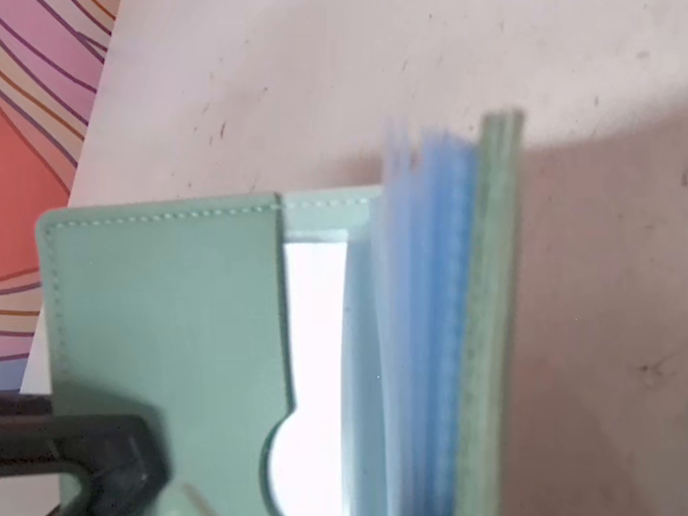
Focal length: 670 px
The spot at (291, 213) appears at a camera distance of 13.5 cm.
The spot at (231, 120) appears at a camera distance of 32.4 cm.
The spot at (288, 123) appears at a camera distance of 27.1 cm.
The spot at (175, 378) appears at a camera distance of 14.4 cm.
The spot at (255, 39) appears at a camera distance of 32.7 cm.
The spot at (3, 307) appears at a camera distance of 60.3 cm.
